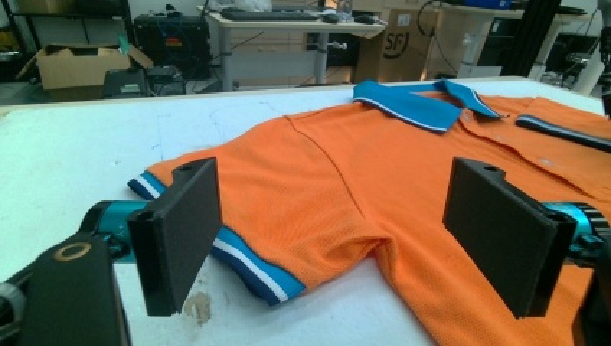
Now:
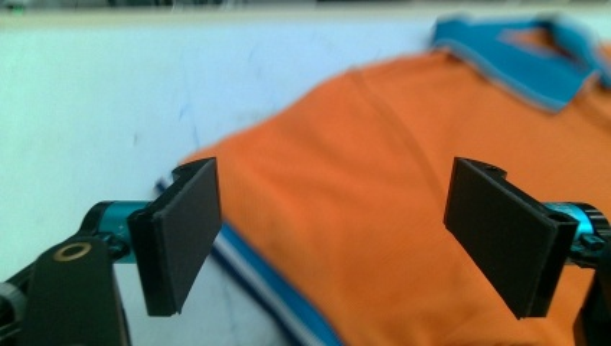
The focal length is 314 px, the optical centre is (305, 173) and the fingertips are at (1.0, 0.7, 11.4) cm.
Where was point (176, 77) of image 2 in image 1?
[151, 128]
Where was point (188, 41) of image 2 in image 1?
[162, 110]
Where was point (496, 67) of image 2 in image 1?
[395, 110]
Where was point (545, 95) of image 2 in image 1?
[435, 122]
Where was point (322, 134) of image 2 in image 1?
[257, 152]
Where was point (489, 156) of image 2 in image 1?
[389, 161]
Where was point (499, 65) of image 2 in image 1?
[397, 109]
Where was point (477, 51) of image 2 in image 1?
[380, 102]
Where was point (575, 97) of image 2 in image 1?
[460, 122]
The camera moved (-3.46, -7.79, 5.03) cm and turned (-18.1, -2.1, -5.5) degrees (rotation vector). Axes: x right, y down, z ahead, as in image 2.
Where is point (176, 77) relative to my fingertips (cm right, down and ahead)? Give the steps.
Match in image 1: (151, 128)
Lens distortion: small
With the camera's turn undone = (151, 128) rotated by (18.1, 2.1, 5.5) degrees = (160, 4)
Parallax in y = 4 - 77 = -73 px
Pixels from centre = 4 - 173 = -169 px
Depth = (focal length × move down - pixels from centre × move ahead) / parallax = (314 × (-7.79) - (-169) × 5.03) / (-73) = (-2446.06 - (-850.07)) / (-73) = -1595.99 / (-73) = 21.9 cm
Right of the camera = (x - centre x) × depth / focal length = (176 - 305) × 21.9 / 314 = -9.0 cm
Down from the camera = (y - centre y) × depth / focal length = (77 - 173) × 21.9 / 314 = -6.7 cm
Offset = (right, down, depth) - fingertips = (-9.0, -6.7, 21.9) - (1.0, 0.7, 11.4) = (-10.0, -7.4, 10.5) cm
Between the fingers? no
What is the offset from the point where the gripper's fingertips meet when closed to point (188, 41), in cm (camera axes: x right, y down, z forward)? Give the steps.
Match in image 1: (162, 110)
Lens distortion: small
With the camera's turn undone = (162, 110) rotated by (18.1, 2.1, 5.5) degrees = (170, -17)
Parallax in y = -17 - 41 = -58 px
Pixels from centre = -17 - 173 = -190 px
Depth = (focal length × move down - pixels from centre × move ahead) / parallax = (314 × (-7.79) - (-190) × 5.03) / (-58) = (-2446.06 - (-955.7)) / (-58) = -1490.36 / (-58) = 25.7 cm
Right of the camera ≈ -9.7 cm
Down from the camera ≈ -10.9 cm
Offset = (right, down, depth) - fingertips = (-9.7, -10.9, 25.7) - (1.0, 0.7, 11.4) = (-10.7, -11.6, 14.3) cm
Between the fingers? no
